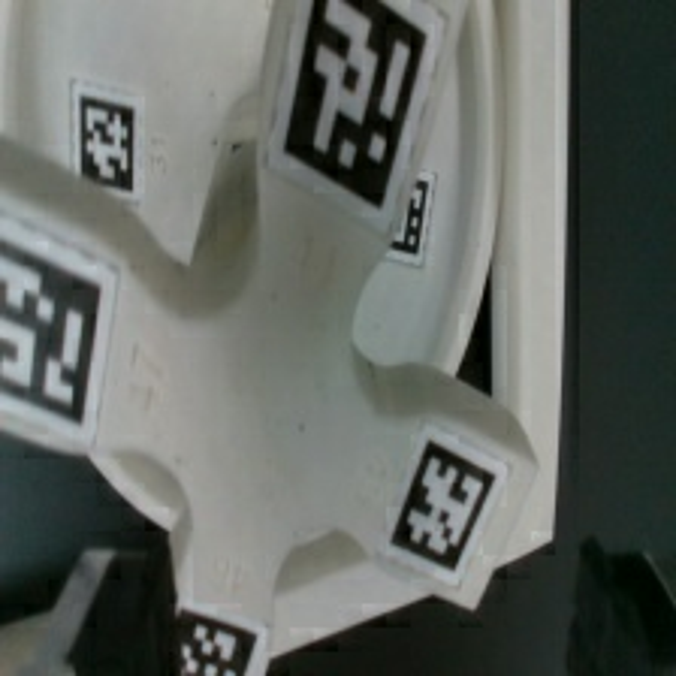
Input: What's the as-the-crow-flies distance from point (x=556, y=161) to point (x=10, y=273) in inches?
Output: My estimate is 7.5 in.
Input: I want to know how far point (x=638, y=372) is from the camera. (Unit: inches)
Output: The camera is 10.5 in from point (x=638, y=372).
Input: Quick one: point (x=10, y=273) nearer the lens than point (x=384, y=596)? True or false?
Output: True.
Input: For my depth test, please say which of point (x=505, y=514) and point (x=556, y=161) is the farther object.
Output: That would be point (x=556, y=161).
